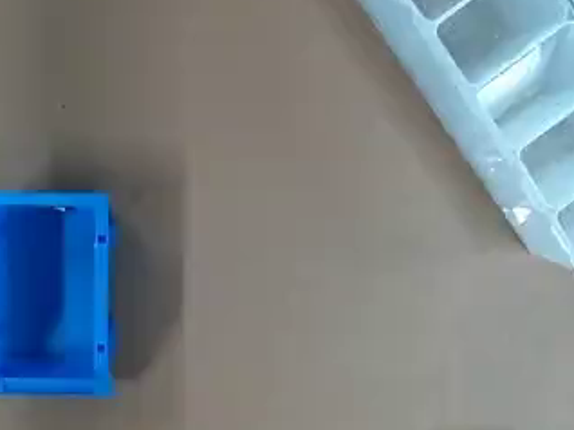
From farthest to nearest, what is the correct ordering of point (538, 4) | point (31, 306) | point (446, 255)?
1. point (446, 255)
2. point (31, 306)
3. point (538, 4)

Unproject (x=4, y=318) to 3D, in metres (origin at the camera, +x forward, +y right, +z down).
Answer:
(0.575, -0.244, 0.090)

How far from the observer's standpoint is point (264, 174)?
62.5cm

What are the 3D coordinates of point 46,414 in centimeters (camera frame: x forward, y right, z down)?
(61.5, -22.3, 18.5)

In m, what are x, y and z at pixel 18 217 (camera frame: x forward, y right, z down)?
(0.572, -0.229, 0.002)

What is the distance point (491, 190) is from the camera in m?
0.642

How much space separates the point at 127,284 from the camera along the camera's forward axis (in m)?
0.617

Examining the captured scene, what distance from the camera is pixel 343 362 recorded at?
0.647 m

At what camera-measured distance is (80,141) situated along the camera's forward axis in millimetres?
602

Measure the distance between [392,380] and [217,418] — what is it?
16.4 centimetres

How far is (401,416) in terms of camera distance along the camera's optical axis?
658 mm

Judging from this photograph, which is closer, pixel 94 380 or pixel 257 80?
pixel 94 380

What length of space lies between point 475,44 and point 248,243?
0.838ft

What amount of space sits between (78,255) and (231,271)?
13.8 cm

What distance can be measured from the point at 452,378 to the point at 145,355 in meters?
0.282

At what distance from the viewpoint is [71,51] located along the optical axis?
1.955 feet

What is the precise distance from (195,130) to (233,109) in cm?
3.8

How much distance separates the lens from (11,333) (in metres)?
0.591

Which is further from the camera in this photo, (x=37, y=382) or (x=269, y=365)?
(x=269, y=365)

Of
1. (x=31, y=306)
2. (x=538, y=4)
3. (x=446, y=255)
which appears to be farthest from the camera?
(x=446, y=255)

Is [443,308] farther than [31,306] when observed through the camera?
Yes

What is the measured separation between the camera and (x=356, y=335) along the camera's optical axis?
647 millimetres

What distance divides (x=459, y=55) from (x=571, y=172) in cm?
13.3
